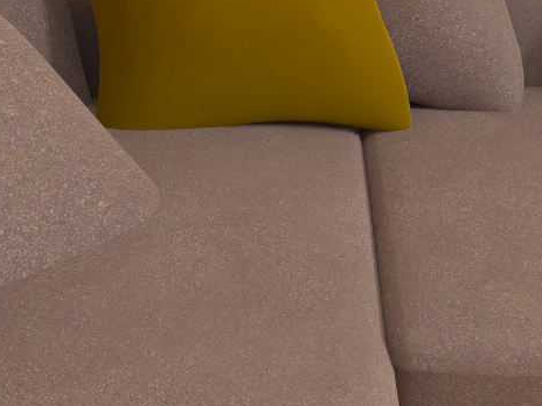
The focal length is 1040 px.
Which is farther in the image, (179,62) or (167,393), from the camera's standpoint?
(179,62)

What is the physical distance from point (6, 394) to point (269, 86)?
86 centimetres

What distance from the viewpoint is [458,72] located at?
73.3 inches

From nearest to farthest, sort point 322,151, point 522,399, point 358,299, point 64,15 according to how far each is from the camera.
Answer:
point 522,399 → point 358,299 → point 322,151 → point 64,15

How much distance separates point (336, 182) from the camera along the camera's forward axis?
159 centimetres

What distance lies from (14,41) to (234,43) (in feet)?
1.37

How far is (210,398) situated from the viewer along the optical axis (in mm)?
1052

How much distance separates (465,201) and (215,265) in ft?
1.31

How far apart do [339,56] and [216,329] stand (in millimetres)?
732

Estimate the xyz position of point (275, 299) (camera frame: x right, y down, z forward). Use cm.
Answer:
(0, 11, 125)

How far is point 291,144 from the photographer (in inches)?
68.3

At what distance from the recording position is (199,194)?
59.1 inches

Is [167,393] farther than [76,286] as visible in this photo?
No

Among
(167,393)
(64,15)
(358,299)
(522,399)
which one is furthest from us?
(64,15)

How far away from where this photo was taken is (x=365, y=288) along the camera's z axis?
4.25 feet

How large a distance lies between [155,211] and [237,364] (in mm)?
391

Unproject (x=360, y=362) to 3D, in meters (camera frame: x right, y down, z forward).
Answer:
(0.10, 0.17, 1.14)

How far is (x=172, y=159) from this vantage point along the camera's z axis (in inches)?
64.3

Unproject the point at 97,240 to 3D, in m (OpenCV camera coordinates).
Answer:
(-0.23, 0.05, 1.35)

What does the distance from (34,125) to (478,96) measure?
0.86m

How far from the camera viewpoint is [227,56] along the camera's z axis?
1.74 m

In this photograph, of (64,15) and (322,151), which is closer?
(322,151)

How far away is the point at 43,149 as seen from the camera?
134 cm
